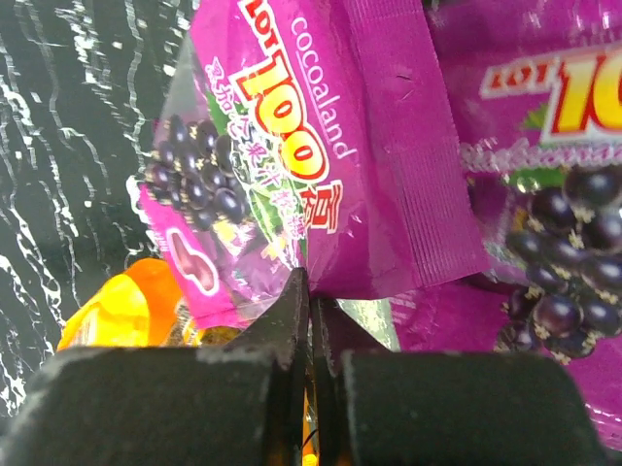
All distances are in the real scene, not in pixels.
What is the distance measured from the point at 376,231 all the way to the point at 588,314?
76 millimetres

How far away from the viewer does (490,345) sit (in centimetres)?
14.2

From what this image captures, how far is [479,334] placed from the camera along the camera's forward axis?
0.145 metres

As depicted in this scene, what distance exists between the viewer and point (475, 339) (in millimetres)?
146

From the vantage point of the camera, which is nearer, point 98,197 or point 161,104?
point 161,104

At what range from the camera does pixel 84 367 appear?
0.109ft

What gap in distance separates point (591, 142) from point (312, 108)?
8.2 cm

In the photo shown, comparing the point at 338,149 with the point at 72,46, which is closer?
the point at 338,149

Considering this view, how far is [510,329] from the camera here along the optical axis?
13.9cm

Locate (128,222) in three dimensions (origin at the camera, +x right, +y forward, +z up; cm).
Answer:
(-14.4, 29.4, 1.1)

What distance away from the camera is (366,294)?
122 mm

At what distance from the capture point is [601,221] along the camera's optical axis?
0.110m

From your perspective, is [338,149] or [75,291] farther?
[75,291]

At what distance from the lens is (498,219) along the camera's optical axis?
132mm

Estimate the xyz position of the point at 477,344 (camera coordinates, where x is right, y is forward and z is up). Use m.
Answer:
(0.062, 0.145, -0.041)

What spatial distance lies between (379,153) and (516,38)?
0.063m

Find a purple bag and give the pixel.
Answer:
(291,175)

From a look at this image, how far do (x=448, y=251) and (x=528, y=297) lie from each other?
4.2cm
